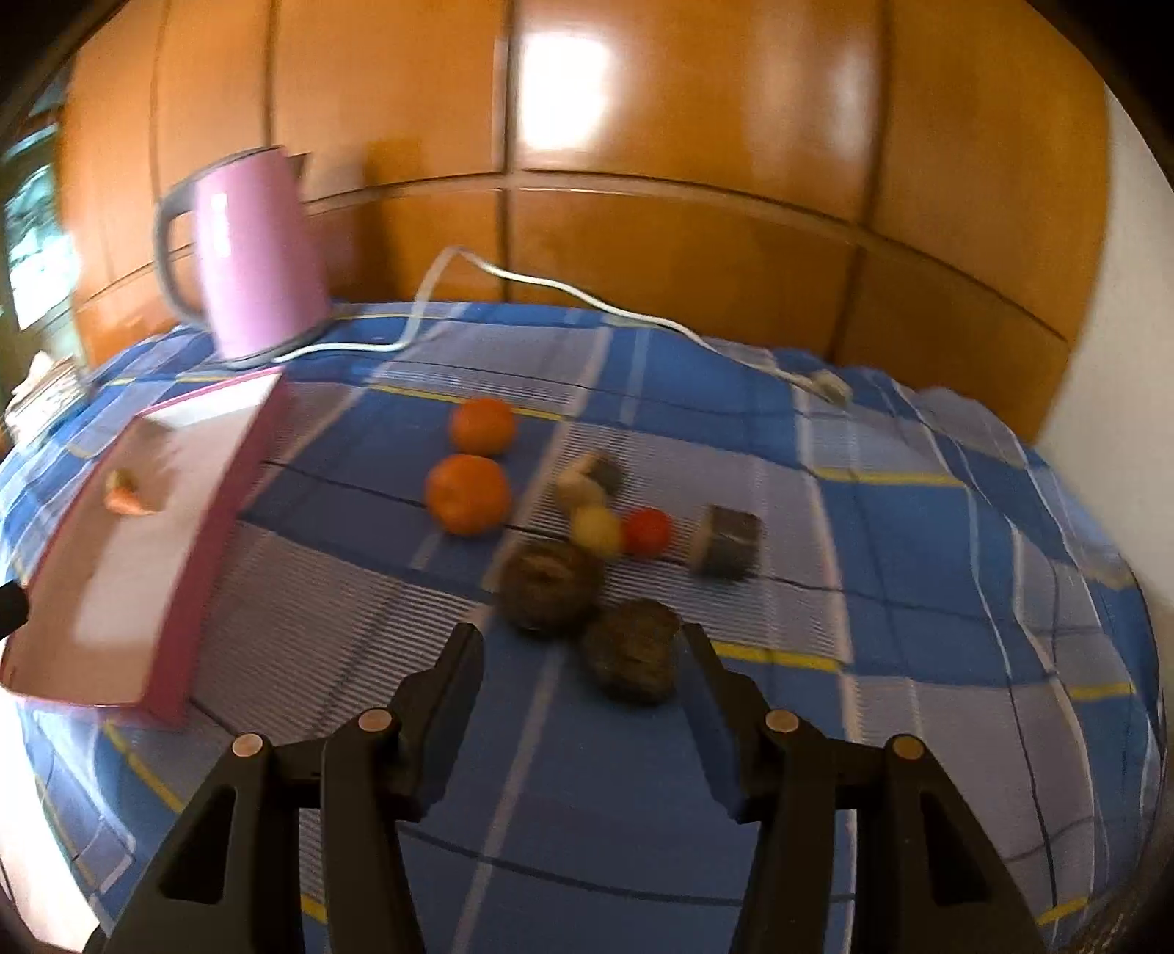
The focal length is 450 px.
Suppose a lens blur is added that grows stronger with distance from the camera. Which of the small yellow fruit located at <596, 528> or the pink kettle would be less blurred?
The small yellow fruit
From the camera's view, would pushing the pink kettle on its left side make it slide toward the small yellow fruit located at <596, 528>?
Yes
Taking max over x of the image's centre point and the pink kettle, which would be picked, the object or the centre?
The centre
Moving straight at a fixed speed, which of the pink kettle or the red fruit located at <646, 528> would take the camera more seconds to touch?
The pink kettle
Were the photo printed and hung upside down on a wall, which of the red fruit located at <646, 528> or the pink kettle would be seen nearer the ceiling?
The red fruit
